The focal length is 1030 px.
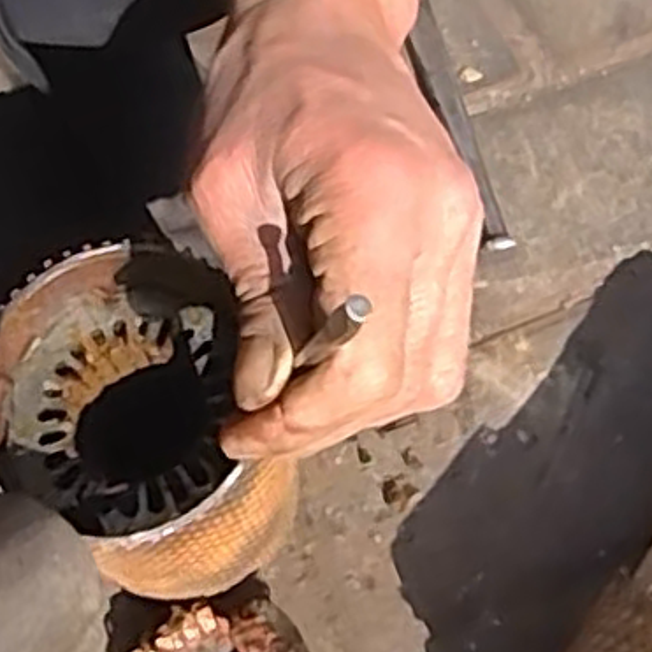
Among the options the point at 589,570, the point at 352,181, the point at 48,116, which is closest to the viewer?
the point at 352,181

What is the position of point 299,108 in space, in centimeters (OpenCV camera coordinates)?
(-0.7, -5.7, 26.4)

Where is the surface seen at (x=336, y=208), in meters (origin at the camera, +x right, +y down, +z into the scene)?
(0.002, -0.029, 0.252)

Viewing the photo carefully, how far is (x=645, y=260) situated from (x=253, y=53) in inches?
13.67

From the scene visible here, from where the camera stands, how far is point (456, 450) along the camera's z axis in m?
0.524

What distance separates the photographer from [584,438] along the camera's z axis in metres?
0.527

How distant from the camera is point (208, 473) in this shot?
0.373 m

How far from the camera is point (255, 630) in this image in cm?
46.3

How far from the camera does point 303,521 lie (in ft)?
1.685

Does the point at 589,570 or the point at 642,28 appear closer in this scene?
the point at 589,570

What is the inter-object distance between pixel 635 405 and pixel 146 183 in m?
0.273

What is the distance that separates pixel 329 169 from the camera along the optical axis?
0.834ft

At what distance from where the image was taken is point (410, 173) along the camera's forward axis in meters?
0.255

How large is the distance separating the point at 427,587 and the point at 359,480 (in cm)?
5.7

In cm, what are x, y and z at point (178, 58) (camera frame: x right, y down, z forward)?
(-8.1, -14.6, 55.0)

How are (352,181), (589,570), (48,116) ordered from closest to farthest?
(352,181) → (589,570) → (48,116)

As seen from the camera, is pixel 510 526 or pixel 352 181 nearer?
pixel 352 181

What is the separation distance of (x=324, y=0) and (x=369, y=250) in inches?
3.31

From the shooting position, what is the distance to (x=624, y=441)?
20.77 inches

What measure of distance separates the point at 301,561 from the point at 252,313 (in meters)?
0.259

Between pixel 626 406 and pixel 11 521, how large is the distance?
1.252ft

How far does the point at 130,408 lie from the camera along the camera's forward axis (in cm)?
40.6
